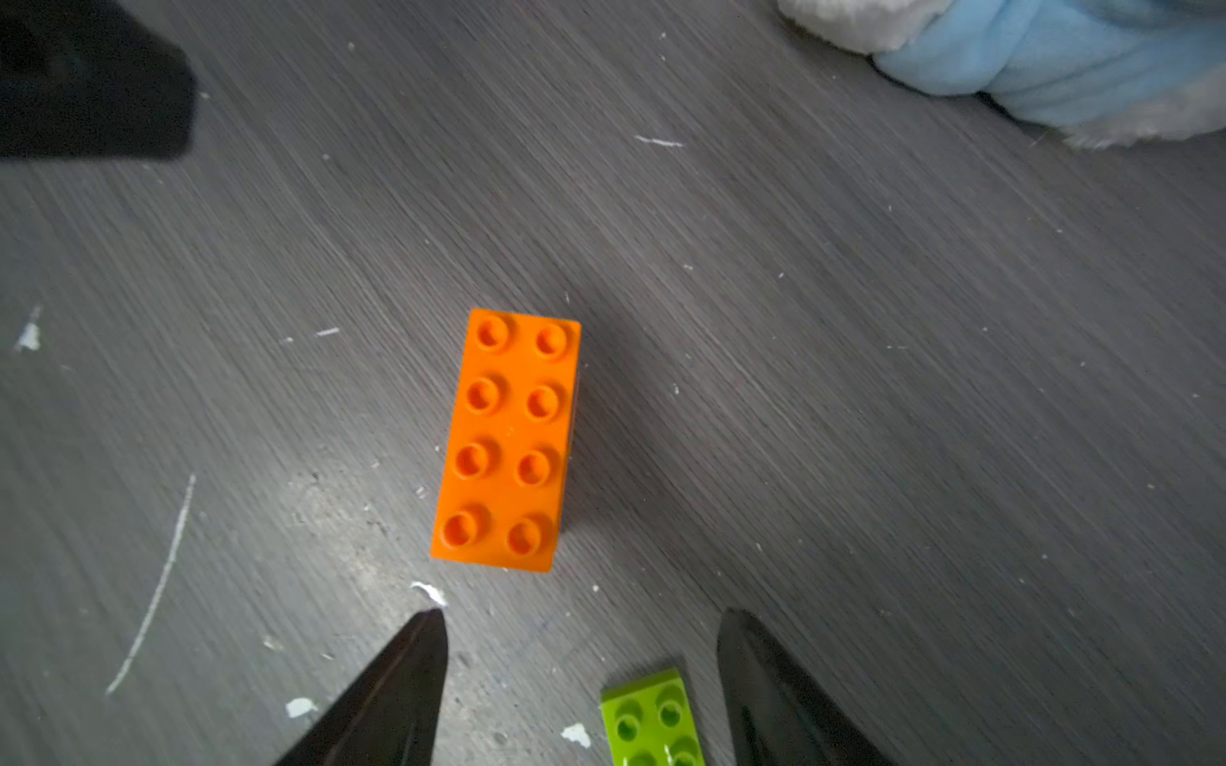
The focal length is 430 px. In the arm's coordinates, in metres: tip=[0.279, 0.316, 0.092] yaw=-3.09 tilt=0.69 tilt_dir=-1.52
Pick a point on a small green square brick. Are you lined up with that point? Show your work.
Small green square brick: at (644, 708)
Where the gripper would land if it went straight down: (597, 570)
Offset right in the picture ≈ 0.017 m
Offset up in the picture ≈ -0.042 m
Picture right, in the arm's axes = (cos(yaw), sin(yaw)) = (cos(-3.09), sin(-3.09)) = (-0.999, -0.052)
Picture up, in the arm's axes = (-sin(yaw), cos(yaw)) = (0.052, -0.999)
Move = offset right × picture right + offset up × picture up = 0.017 × (-0.999, -0.052) + (-0.042) × (0.052, -0.999) = (-0.019, 0.041) m
Target = tip + move = (0.279, 0.316) + (-0.019, 0.041) = (0.260, 0.357) m
Length of the move = √((-0.019)² + 0.041²) = 0.045 m
Lined up (within 0.02 m)? 0.045 ≥ 0.02, so no
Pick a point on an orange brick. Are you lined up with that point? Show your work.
Orange brick: at (508, 442)
Where the gripper would land if it went straight down: (597, 570)
Offset right in the picture ≈ -0.023 m
Offset up in the picture ≈ 0.039 m
Picture right, in the arm's axes = (cos(yaw), sin(yaw)) = (cos(-3.09), sin(-3.09)) = (-0.999, -0.052)
Picture up, in the arm's axes = (-sin(yaw), cos(yaw)) = (0.052, -0.999)
Move = offset right × picture right + offset up × picture up = -0.023 × (-0.999, -0.052) + 0.039 × (0.052, -0.999) = (0.025, -0.038) m
Target = tip + move = (0.279, 0.316) + (0.025, -0.038) = (0.304, 0.278) m
Length of the move = √(0.025² + (-0.038)²) = 0.045 m
Lined up (within 0.02 m)? 0.045 ≥ 0.02, so no
